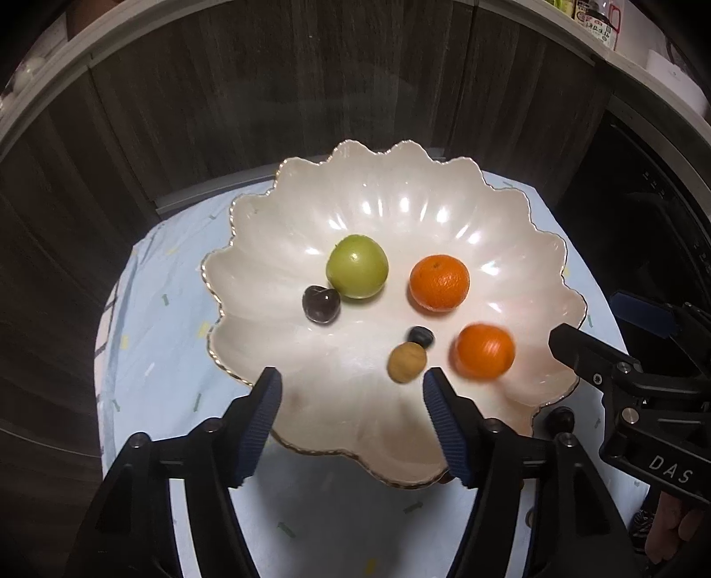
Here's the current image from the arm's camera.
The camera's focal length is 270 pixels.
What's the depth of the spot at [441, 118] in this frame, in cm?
Maybe 39.8 centimeters.
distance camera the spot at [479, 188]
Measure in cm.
About 23.7 centimeters.
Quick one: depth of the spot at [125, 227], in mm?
Close to 413 millimeters.
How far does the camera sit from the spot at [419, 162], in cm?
I'd estimate 24.7 centimeters.
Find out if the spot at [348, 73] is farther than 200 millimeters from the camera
Yes
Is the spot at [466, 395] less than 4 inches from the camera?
No
